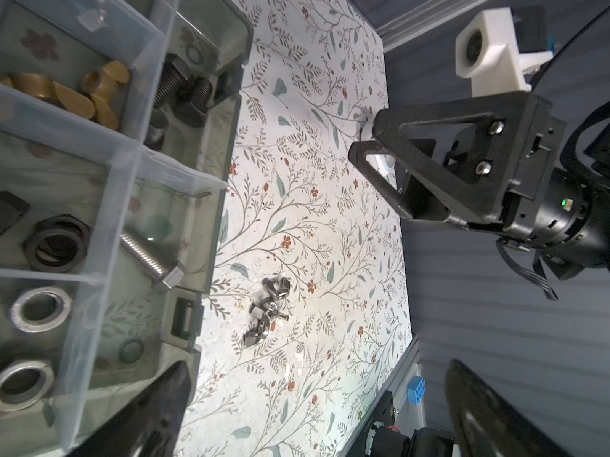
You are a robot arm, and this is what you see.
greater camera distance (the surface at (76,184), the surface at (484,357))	the surface at (484,357)
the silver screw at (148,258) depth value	191 mm
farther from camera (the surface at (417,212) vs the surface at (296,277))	the surface at (296,277)
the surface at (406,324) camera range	627 mm
